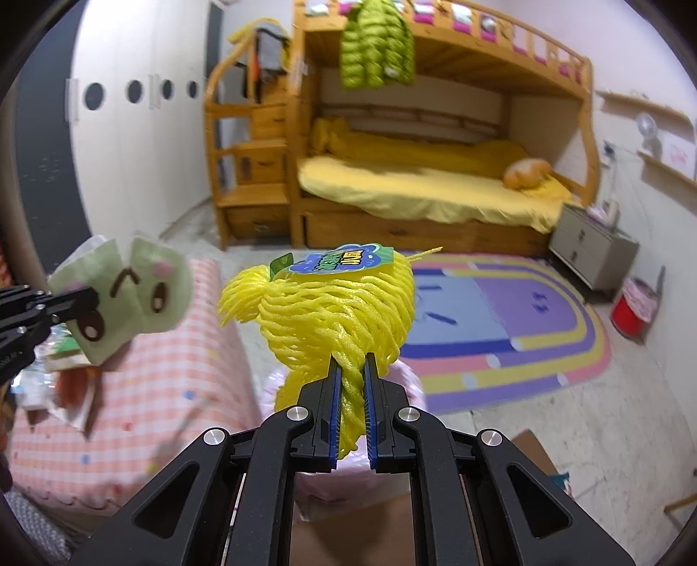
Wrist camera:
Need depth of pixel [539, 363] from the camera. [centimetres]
about 81.0 cm
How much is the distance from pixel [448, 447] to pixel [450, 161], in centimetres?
about 234.8 cm
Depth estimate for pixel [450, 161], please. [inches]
about 76.4 in
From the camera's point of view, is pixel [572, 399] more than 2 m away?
no
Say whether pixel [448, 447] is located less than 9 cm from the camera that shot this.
yes
